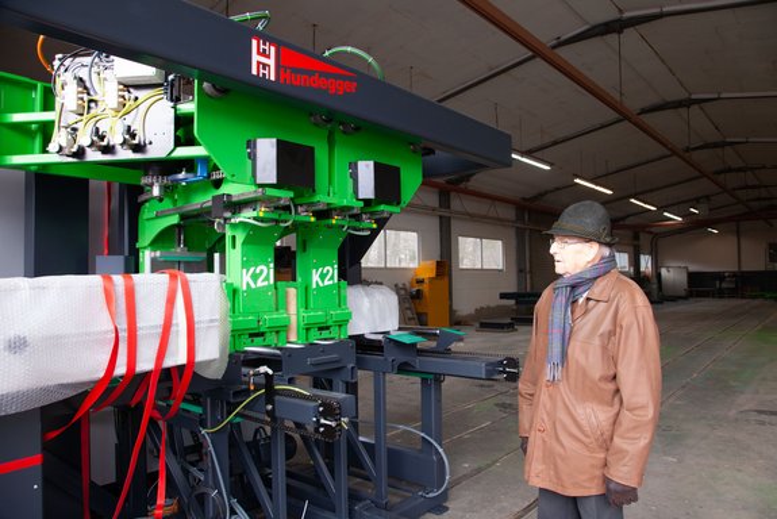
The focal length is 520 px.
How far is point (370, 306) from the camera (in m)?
2.68
